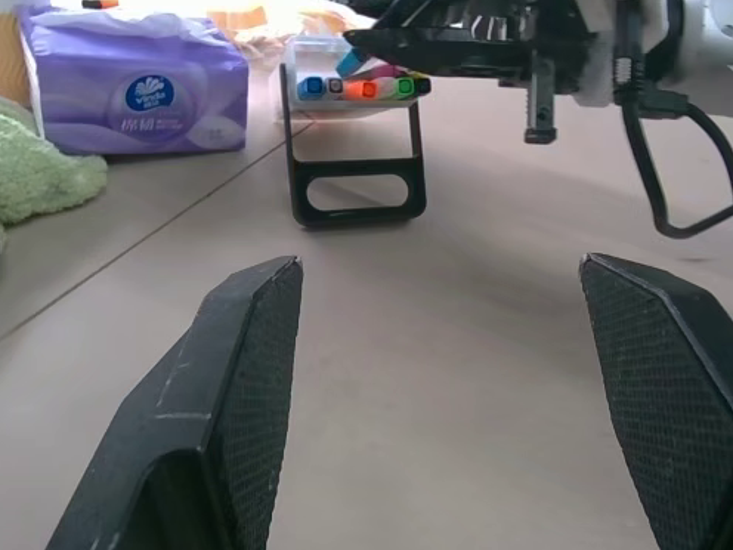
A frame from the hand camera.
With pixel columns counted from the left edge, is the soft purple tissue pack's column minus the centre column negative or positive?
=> negative
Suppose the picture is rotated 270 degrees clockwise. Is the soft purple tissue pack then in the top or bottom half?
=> bottom
